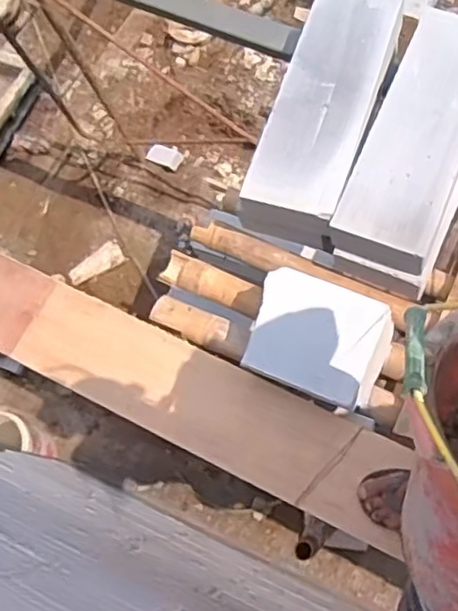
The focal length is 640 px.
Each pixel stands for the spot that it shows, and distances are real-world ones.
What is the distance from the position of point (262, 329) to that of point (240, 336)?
207 millimetres

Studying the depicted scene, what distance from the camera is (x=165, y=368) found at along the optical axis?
1.236 m

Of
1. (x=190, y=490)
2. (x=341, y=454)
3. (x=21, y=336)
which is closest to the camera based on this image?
(x=341, y=454)

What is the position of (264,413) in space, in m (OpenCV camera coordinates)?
(0.070, 0.189, 1.169)

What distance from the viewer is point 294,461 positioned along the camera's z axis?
1133mm

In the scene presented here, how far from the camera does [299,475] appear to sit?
1125 millimetres

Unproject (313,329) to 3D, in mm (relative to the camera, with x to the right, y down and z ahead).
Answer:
(150, 39, 1110)

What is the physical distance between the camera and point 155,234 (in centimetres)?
296.1

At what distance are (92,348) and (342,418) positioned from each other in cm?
49.1

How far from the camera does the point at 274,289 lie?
3.722ft

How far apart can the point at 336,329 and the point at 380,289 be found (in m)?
0.240

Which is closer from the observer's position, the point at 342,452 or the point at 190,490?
the point at 342,452

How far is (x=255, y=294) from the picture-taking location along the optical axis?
1.346 metres

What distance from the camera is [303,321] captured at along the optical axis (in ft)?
3.662

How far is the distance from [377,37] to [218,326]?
0.693 metres

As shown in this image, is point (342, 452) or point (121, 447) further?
point (121, 447)

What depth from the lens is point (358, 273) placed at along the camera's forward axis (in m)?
1.299

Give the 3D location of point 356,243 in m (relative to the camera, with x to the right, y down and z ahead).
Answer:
(0.242, -0.118, 1.177)

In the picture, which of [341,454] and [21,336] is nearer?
[341,454]

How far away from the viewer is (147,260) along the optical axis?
9.557ft

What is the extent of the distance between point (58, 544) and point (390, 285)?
2.820 feet

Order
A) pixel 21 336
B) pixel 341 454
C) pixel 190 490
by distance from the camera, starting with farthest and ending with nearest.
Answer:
pixel 190 490 → pixel 21 336 → pixel 341 454

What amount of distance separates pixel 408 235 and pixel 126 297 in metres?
1.910
